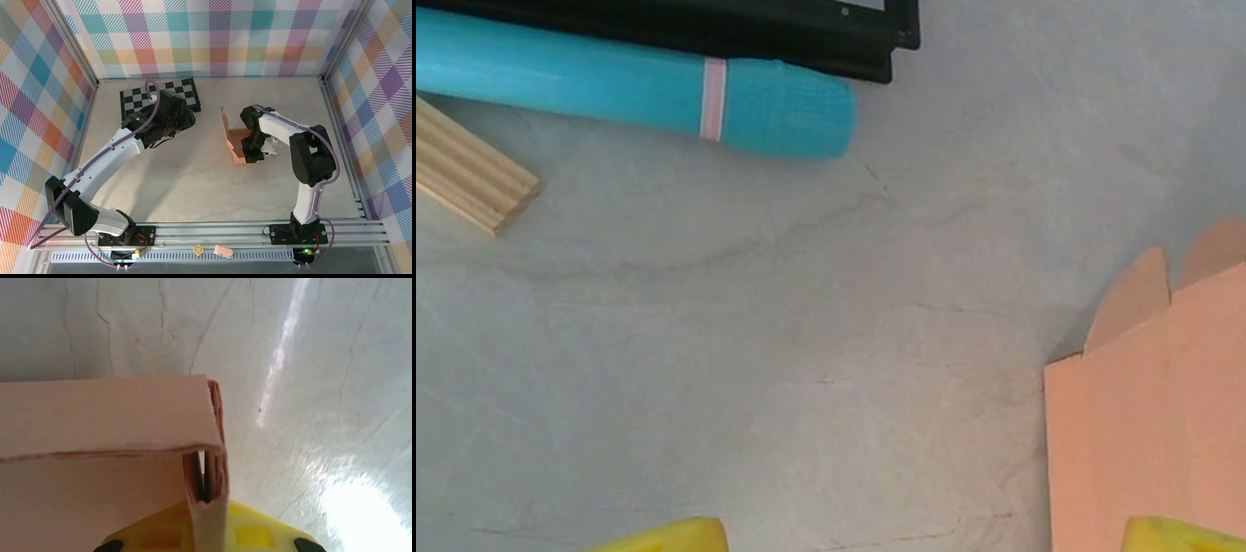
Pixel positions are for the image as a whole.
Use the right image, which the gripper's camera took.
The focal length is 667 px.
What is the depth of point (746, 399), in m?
0.313
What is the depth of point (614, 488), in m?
0.284
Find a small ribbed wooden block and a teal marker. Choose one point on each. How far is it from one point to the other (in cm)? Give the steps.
Small ribbed wooden block: at (457, 164), depth ≈ 26.5 cm
Teal marker: at (618, 92), depth ≈ 28.1 cm
Difference in the image plane ≈ 6.8 cm
Depth difference = 28.1 - 26.5 = 1.6 cm
Distance = √(difference in the image plane² + depth difference²) = √(6.8² + 1.6²) = 7.0 cm
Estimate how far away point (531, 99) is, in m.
0.276
